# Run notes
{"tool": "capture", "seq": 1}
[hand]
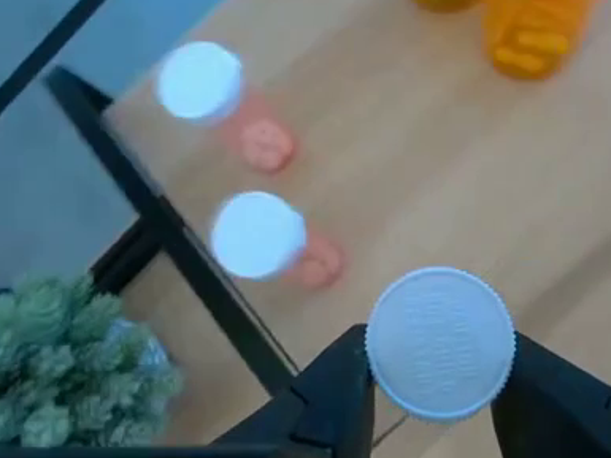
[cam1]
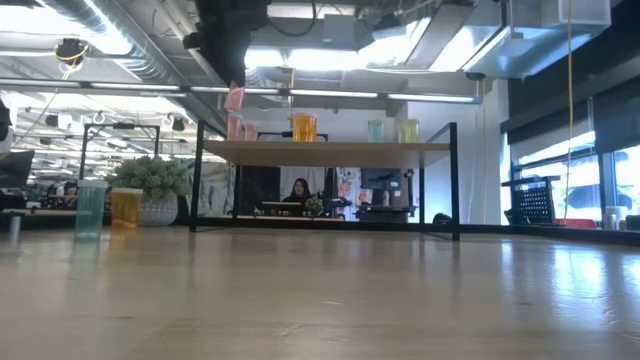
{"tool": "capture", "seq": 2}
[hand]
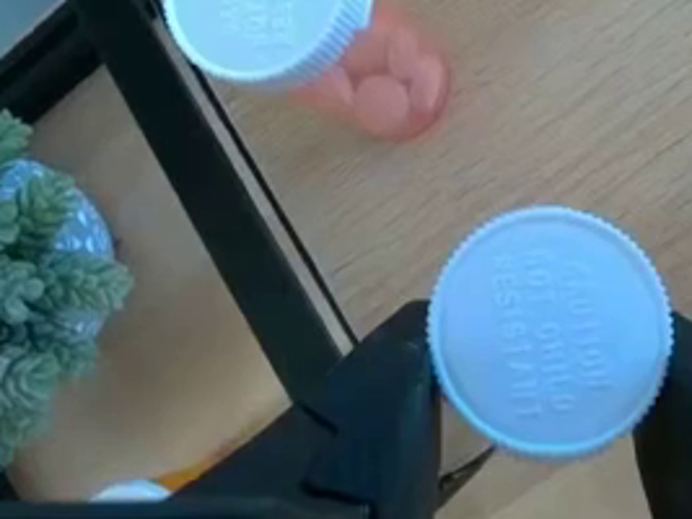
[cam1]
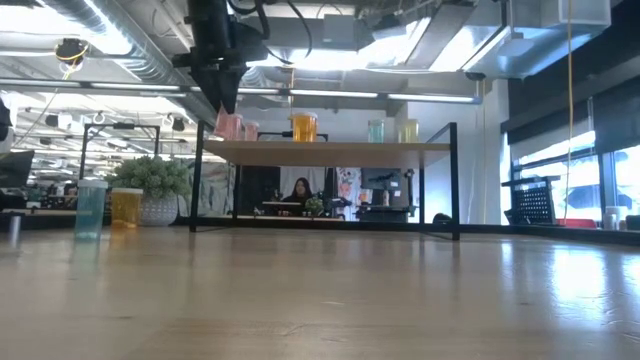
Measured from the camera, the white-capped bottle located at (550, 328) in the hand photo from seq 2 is 0.090 m away.
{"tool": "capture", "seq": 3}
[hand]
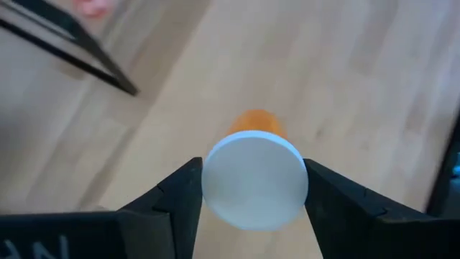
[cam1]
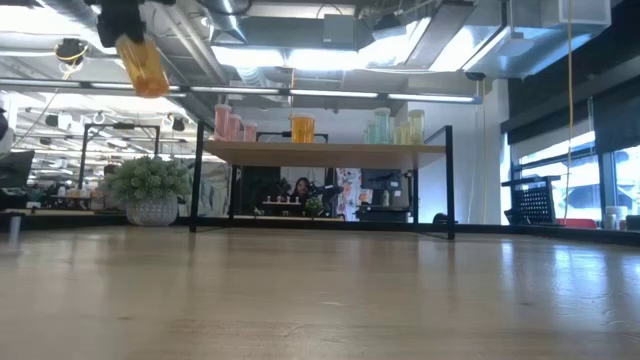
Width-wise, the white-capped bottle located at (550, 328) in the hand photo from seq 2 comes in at 0.026 m.
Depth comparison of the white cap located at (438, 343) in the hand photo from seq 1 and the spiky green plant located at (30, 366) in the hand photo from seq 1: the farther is the spiky green plant.
